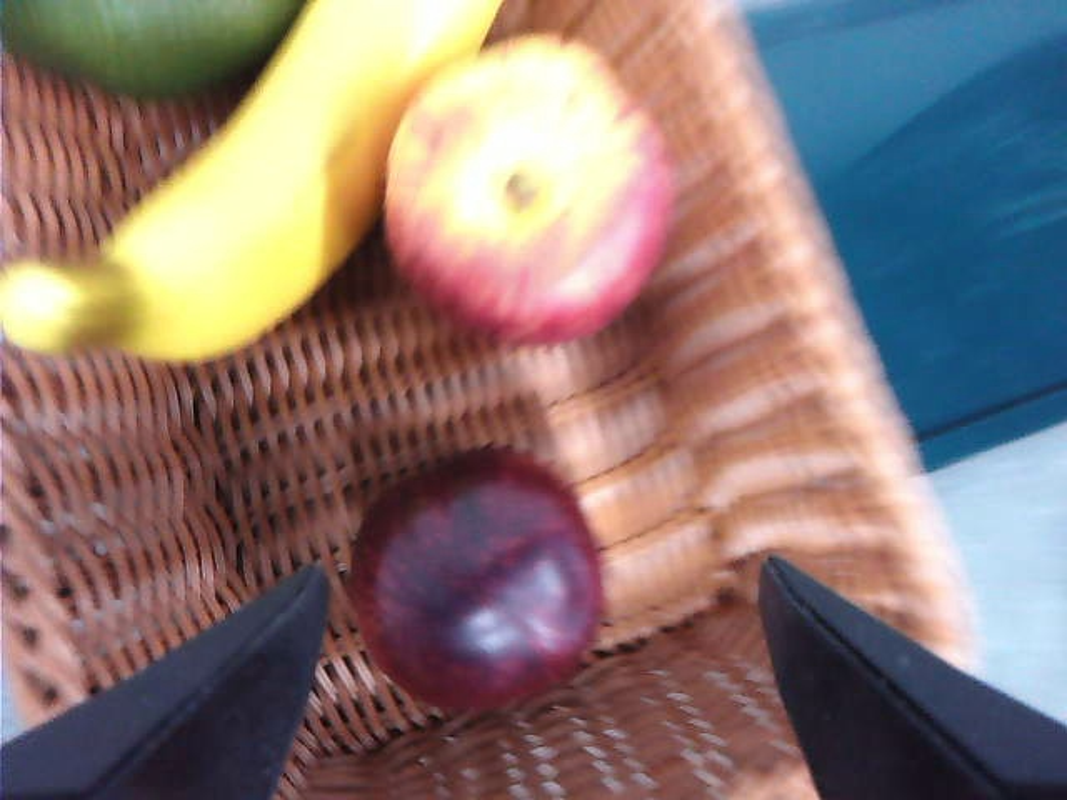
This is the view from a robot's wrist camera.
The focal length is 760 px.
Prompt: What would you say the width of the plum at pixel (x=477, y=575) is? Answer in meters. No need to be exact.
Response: ~0.05 meters.

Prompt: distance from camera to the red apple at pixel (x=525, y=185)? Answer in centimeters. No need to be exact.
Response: ~16 centimeters.

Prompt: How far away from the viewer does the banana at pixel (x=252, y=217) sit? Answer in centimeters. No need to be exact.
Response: ~17 centimeters.

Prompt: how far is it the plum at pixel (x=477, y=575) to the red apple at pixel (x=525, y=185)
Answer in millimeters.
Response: ~83 millimeters.

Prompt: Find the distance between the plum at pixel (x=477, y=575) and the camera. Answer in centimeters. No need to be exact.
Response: ~15 centimeters.

